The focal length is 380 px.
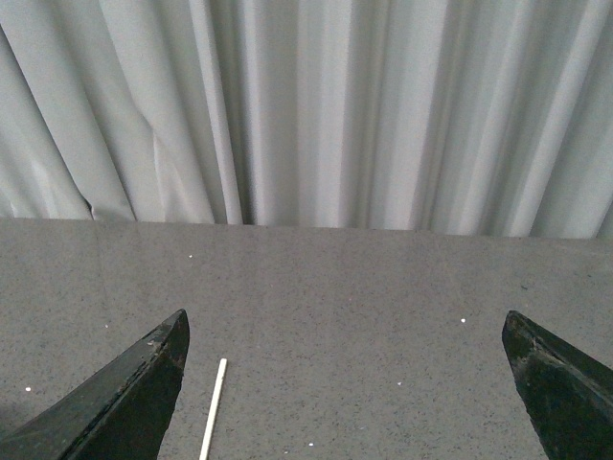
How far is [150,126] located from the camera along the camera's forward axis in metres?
0.628

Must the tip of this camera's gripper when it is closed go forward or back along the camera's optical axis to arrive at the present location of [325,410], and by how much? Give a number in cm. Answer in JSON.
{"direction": "forward", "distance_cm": 29.3}

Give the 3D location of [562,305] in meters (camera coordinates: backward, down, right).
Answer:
(-0.533, 0.100, 0.361)

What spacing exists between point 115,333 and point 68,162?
356 millimetres

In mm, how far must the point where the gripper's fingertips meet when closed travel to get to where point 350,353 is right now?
381

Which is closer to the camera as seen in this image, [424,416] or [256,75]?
[424,416]

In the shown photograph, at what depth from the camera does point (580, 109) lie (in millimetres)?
613

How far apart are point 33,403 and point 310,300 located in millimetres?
339

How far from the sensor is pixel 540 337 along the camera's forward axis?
86 mm

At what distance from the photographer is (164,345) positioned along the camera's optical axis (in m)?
0.083

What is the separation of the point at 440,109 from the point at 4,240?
0.795m

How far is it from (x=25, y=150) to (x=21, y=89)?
127 millimetres

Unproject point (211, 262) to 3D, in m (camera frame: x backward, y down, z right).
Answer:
(-0.623, 0.045, -0.156)

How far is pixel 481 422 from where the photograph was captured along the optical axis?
15.02 inches

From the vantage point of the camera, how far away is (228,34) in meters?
0.588

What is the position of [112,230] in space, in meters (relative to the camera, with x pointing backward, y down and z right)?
(-0.705, -0.008, -0.361)

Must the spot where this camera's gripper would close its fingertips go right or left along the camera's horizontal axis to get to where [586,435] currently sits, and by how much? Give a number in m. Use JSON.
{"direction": "right", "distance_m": 0.046}

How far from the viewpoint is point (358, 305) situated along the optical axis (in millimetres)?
533

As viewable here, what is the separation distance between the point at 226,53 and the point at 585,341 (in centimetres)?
64.7

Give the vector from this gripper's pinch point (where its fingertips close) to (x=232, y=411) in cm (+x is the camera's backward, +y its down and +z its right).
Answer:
(-29.3, 16.1, -8.5)

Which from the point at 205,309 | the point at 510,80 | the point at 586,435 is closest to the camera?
the point at 586,435

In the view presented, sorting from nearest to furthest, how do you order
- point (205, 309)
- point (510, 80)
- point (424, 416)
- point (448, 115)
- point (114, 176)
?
1. point (424, 416)
2. point (205, 309)
3. point (510, 80)
4. point (448, 115)
5. point (114, 176)

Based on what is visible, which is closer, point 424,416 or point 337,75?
point 424,416

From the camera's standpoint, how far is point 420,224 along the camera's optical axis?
738 millimetres

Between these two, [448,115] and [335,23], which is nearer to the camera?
[335,23]

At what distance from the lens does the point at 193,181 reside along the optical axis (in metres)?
0.690

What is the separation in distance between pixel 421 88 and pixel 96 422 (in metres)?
0.626
